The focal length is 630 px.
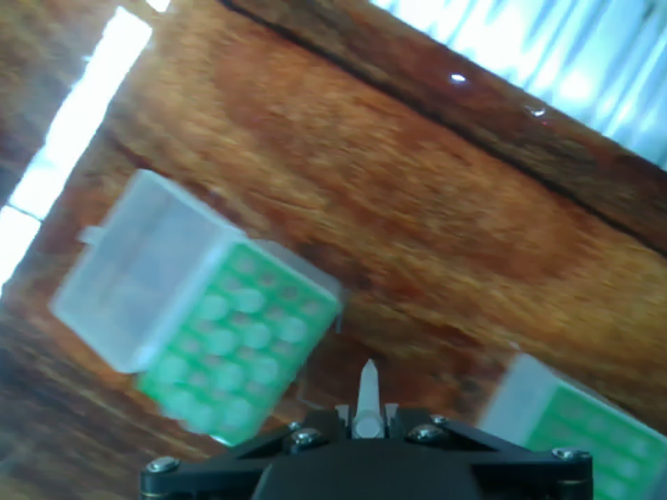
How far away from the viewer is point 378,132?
0.548 m

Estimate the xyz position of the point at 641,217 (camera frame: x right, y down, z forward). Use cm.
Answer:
(26.8, -2.8, 53.1)

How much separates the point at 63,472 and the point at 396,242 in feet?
1.179

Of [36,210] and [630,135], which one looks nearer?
[630,135]

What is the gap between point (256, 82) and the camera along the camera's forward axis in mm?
555

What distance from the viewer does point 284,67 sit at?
553 millimetres

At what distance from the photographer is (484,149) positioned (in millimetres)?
540

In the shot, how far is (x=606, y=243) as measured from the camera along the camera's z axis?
0.534m

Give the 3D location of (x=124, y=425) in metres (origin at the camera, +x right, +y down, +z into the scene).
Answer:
(-0.184, 0.155, 0.573)

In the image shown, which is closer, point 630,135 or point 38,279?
point 630,135

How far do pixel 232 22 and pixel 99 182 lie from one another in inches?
7.19

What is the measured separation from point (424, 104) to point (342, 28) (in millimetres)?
98

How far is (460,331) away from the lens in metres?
0.546

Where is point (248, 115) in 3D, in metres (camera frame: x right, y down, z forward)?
(-0.075, -0.118, 0.557)

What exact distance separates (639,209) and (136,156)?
1.452ft

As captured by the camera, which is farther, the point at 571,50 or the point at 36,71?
the point at 36,71

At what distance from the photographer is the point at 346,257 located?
553 millimetres

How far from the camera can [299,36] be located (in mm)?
551

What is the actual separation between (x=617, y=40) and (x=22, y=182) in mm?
535

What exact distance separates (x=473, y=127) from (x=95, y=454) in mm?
442

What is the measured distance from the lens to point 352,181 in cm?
55.1
